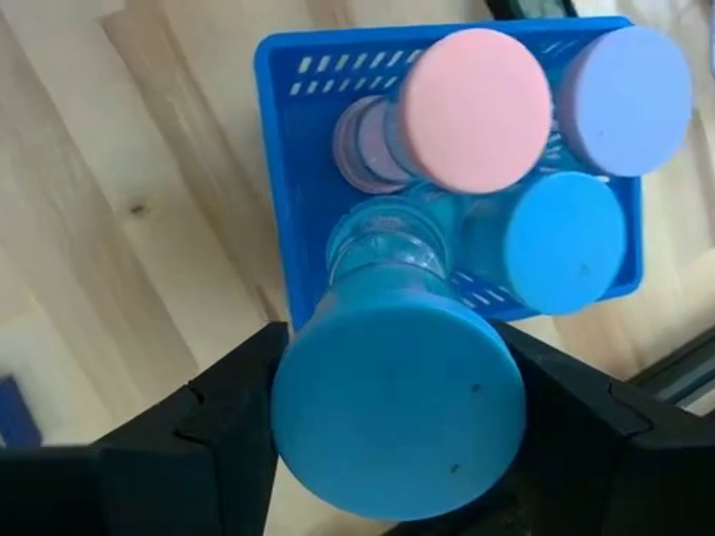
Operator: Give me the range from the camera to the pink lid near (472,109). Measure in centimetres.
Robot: Approx. 13.0 centimetres
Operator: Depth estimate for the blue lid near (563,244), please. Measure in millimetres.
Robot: Approx. 142 millimetres
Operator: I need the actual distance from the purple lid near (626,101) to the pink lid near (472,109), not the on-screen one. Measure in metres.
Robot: Approx. 0.050 metres
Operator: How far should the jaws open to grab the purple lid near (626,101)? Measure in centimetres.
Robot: Approx. 4.5 centimetres
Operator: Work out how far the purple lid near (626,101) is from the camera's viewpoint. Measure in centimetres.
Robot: Approx. 14.2 centimetres
